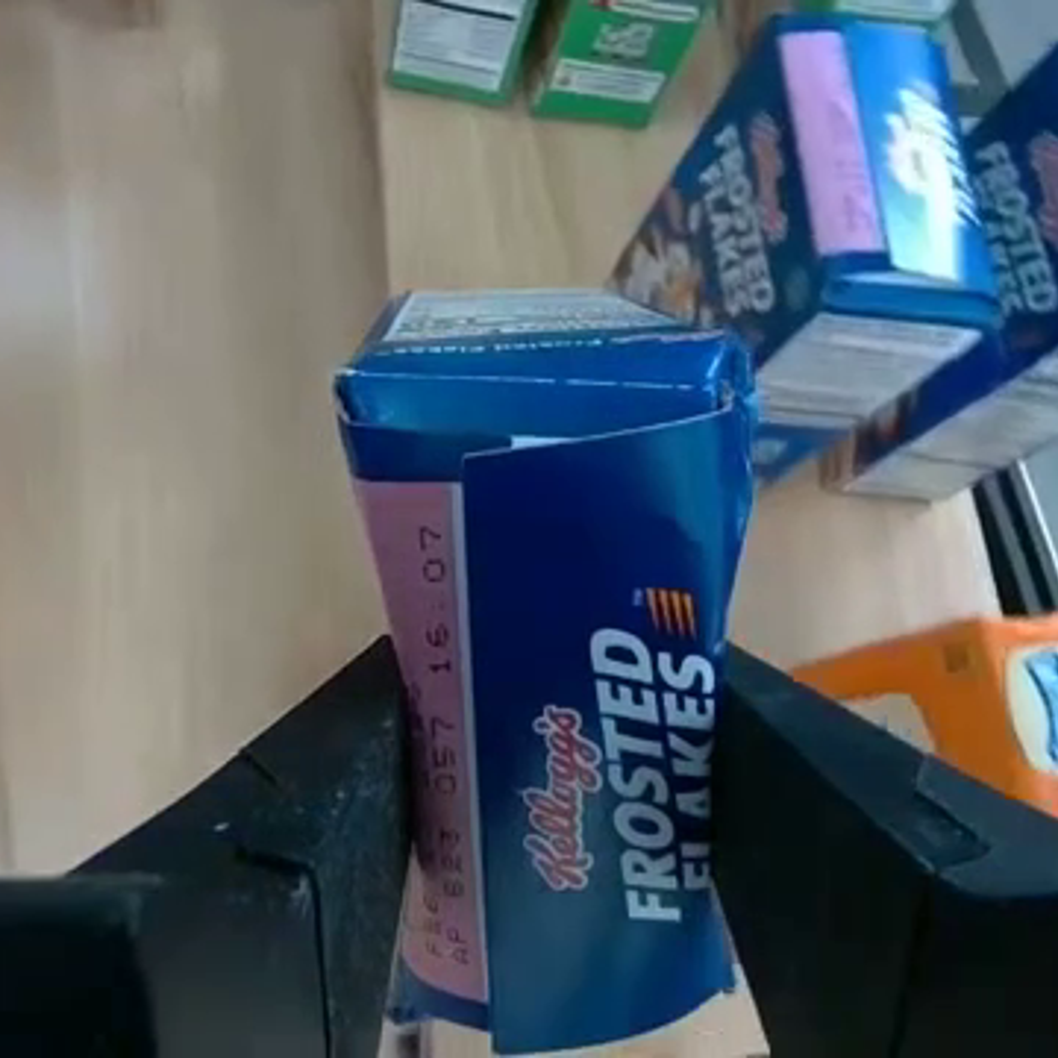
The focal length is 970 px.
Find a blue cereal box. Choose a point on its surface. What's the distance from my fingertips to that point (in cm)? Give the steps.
Where the fingertips would meet: pixel (575, 686), depth ≈ 10.9 cm
Blue cereal box: pixel (803, 248), depth ≈ 19.2 cm
Forward = object depth - fingertip depth = 19.2 - 10.9 = 8.3 cm
Right of the fingertips ≈ 5.4 cm
Down from the fingertips ≈ -7.3 cm
Distance = sqrt(forward^2 + right^2 + down^2) = sqrt(8.3^2 + 5.4^2 + (-7.3)^2) = 12.3 cm
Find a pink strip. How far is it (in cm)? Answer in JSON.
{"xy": [407, 509], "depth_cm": 8.4}
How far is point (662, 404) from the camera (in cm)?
7.9
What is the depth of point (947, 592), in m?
0.312
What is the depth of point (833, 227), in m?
0.187
